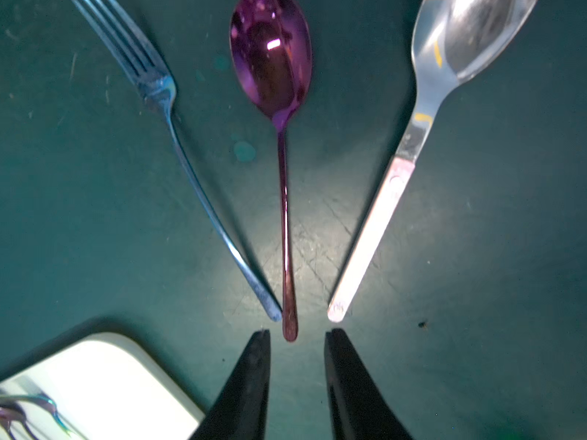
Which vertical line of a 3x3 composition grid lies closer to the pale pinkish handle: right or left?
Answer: Right.
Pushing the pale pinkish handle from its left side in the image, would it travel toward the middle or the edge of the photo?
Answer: The edge.
